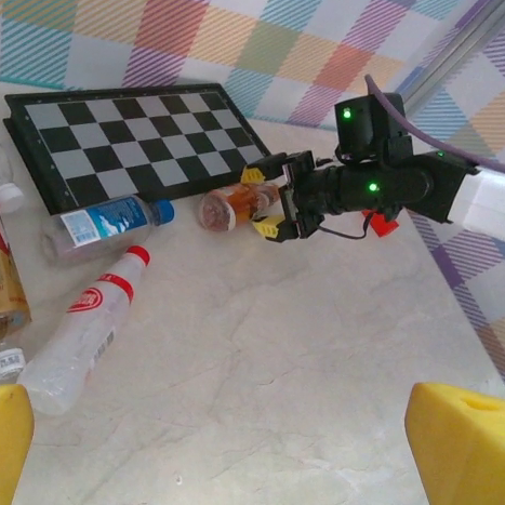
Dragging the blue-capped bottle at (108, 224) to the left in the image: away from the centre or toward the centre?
away from the centre

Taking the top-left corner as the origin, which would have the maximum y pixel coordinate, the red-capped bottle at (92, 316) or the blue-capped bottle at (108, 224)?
the red-capped bottle

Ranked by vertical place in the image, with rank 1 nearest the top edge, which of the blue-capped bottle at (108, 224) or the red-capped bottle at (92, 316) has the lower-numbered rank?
the blue-capped bottle

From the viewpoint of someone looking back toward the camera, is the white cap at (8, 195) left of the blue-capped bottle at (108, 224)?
no

